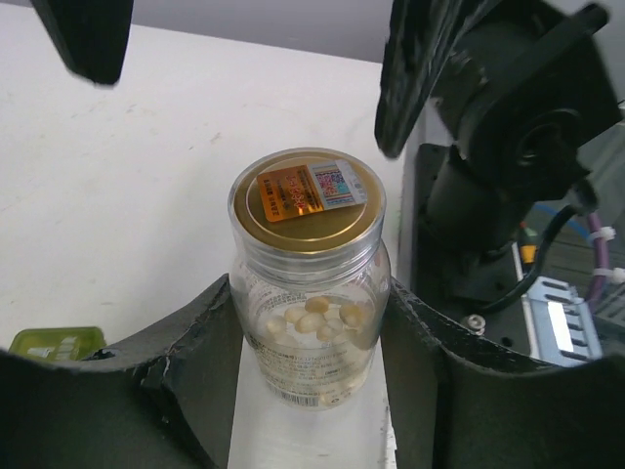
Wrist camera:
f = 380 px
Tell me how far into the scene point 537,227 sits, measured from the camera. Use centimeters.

30.0 centimeters.

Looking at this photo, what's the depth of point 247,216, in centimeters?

9.7 centimeters.

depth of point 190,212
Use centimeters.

27.8 centimeters.

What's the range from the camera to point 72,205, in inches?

10.8 inches.

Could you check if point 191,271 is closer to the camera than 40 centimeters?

Yep.

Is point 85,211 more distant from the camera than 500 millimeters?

Nope.

